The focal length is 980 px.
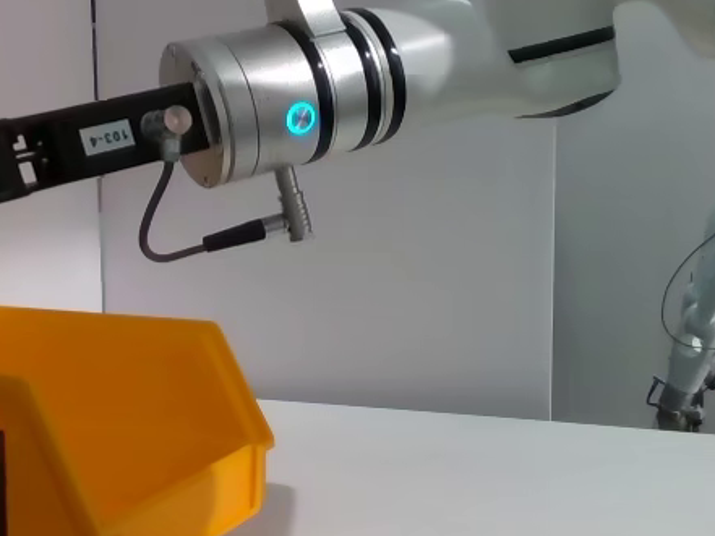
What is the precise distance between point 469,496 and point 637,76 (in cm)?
218.9

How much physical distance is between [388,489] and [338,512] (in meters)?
0.047

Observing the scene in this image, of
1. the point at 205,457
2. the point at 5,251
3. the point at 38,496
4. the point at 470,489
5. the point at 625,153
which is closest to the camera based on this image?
the point at 38,496

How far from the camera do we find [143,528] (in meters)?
0.418

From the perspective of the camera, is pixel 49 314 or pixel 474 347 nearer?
pixel 49 314

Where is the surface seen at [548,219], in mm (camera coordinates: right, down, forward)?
(154, -39, 791)

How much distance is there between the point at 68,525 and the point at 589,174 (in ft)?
7.789

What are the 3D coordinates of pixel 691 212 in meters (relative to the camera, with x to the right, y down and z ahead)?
(0.877, -0.145, 2.585)

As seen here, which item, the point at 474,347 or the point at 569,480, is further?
the point at 474,347

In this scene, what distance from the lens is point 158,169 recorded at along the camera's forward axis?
864 millimetres

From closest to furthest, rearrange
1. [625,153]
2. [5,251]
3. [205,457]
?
[205,457] < [5,251] < [625,153]

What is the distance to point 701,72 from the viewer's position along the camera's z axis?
2.552m

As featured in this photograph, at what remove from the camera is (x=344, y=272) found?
0.833m

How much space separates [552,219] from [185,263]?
318 millimetres

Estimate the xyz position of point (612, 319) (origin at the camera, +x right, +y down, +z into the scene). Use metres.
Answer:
(0.686, 0.140, 2.652)

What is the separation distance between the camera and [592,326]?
8.745 ft

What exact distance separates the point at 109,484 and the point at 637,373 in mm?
2315

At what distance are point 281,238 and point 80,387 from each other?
0.318 m

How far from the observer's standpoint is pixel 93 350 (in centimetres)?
54.6

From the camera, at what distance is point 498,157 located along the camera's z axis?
792 millimetres

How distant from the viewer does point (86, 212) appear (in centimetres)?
86.3

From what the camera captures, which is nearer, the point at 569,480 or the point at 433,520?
the point at 433,520

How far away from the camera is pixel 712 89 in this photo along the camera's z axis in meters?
2.550
